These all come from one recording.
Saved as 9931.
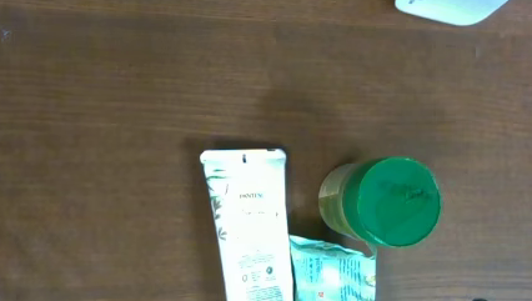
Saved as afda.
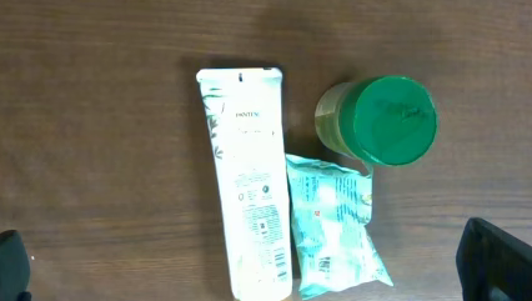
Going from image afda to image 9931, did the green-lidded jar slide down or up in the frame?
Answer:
Down.
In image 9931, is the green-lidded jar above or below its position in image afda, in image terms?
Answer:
Below.
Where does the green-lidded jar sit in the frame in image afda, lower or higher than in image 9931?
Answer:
Higher.
